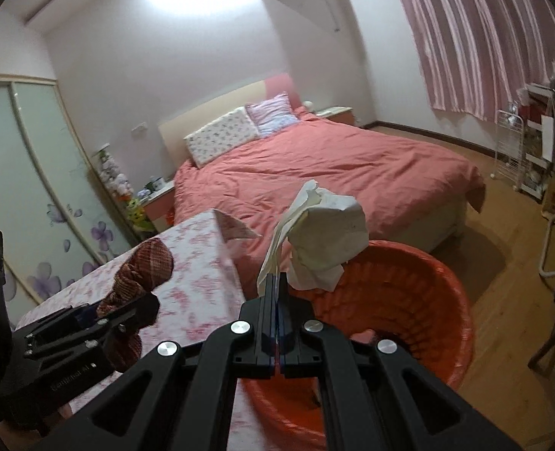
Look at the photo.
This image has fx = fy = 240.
Operator: Between the crumpled white tissue at <327, 237> and the orange basket at <422, 291>, which is at greater depth?
Robot: The orange basket.
Operator: What's the camera depth reading for the pink bed at <315, 169> (m)? Roughly is fine.
Robot: 1.2 m.
Operator: Would you say the point at <213, 144> is behind the point at <338, 293>, depth-wise, from the camera's view? Write 1 for yes and 0 for no.
Robot: 1
Operator: How far is the point at <247, 127> from me, looking through this camera (m)? Roughly is fine.
Robot: 2.1 m.
Operator: From where this photo was taken, how far away is the point at <413, 109> (m)? Roughly is fine.
Robot: 2.1 m.
Operator: Which object has the greater depth, the point at <262, 181> or the point at <368, 71>?
Robot: The point at <368, 71>.
Operator: Give me the depth of the point at <296, 131>. Report lengths in m. Roughly is fine.
Robot: 1.9 m.
